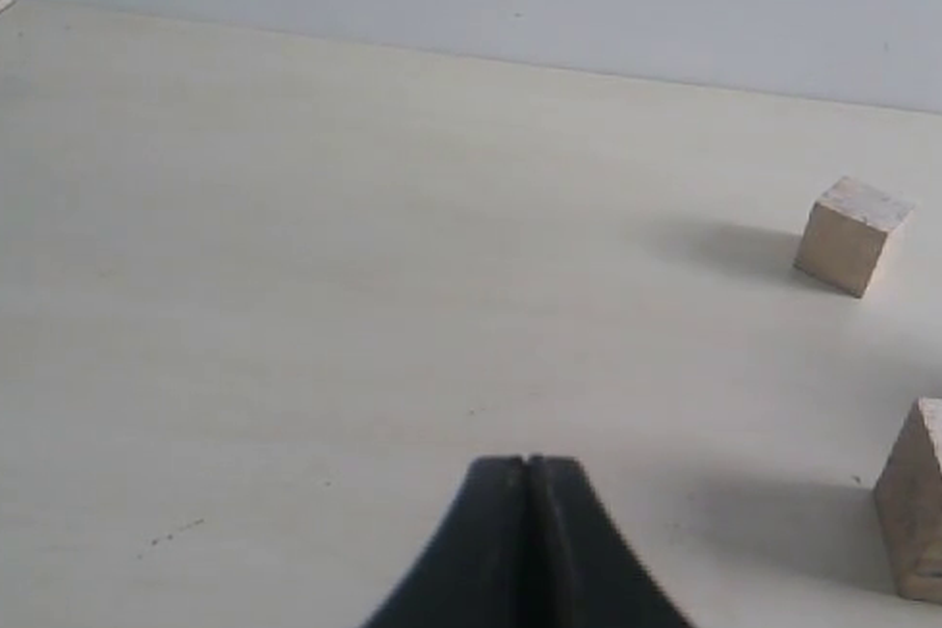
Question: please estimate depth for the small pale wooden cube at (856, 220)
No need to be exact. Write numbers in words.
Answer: forty-six centimetres

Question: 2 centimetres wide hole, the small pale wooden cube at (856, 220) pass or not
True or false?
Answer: false

